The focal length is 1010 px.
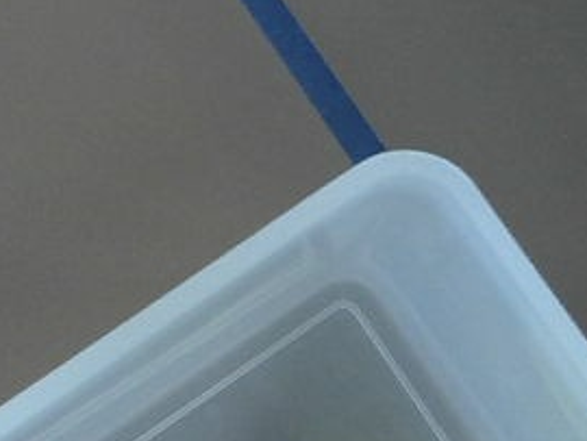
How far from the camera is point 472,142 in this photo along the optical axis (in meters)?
0.28

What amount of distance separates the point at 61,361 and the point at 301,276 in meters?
0.07

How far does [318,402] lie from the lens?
266 millimetres

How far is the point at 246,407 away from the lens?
264 millimetres

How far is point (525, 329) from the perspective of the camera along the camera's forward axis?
0.18 m

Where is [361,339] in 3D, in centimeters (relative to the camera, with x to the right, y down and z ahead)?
(1.8, 3.1, 26.8)

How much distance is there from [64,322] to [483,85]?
0.13 metres

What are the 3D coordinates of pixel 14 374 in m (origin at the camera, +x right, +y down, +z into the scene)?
(-0.072, 0.040, 0.263)

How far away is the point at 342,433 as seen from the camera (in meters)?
0.27

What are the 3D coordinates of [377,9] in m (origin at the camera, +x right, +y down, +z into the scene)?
(0.024, -0.060, 0.284)

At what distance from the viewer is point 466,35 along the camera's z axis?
0.28 metres

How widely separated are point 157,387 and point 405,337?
6.5 cm

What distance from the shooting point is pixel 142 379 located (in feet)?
0.85

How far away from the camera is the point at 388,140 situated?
27.9cm

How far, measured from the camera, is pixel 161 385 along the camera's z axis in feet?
0.85

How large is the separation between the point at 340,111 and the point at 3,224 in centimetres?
9.6

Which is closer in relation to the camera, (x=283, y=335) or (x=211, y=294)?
(x=211, y=294)

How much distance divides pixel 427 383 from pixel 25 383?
0.10 m

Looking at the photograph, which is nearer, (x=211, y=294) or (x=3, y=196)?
(x=211, y=294)

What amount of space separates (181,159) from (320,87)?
0.143 feet
